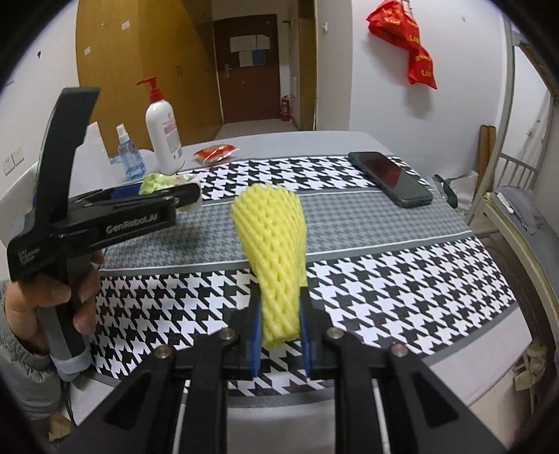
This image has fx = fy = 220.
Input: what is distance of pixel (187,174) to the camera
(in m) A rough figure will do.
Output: About 0.36 m.
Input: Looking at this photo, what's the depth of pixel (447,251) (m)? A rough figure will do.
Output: About 0.20 m.
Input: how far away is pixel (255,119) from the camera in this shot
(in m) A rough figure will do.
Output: About 3.41 m.
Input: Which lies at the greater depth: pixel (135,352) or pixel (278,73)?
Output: Pixel (278,73).
